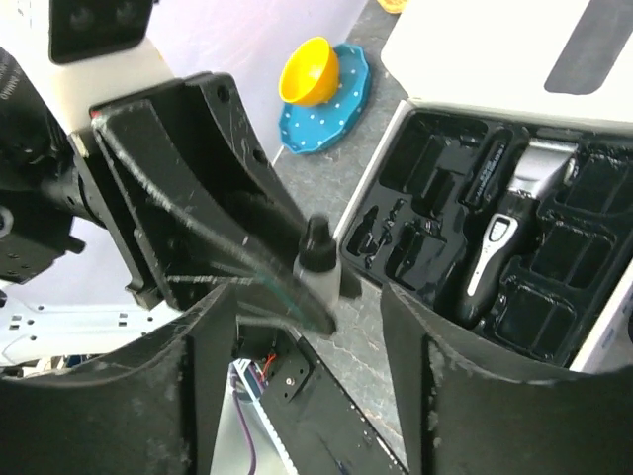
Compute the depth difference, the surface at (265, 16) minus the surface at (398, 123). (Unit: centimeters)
20.0 cm.
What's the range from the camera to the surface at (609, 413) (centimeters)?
4.1 cm.
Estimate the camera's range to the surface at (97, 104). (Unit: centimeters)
15.3 cm.
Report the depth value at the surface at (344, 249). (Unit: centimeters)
45.2 cm.
